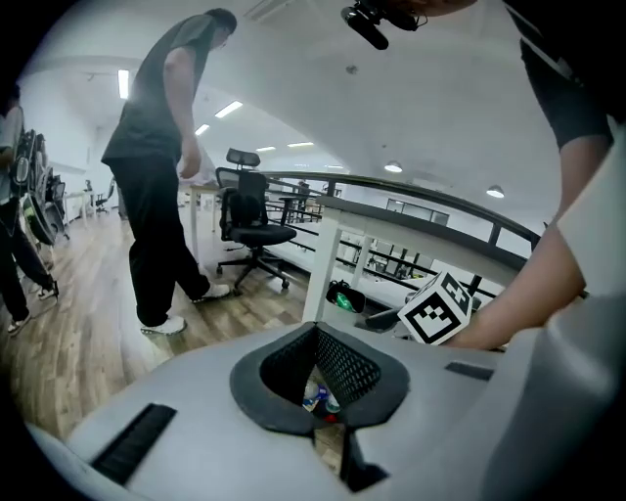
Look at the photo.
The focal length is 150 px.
**Depth check: is the spot at (x=309, y=111) in front of the spot at (x=424, y=246) from the camera's point of view? (Y/N)**
N

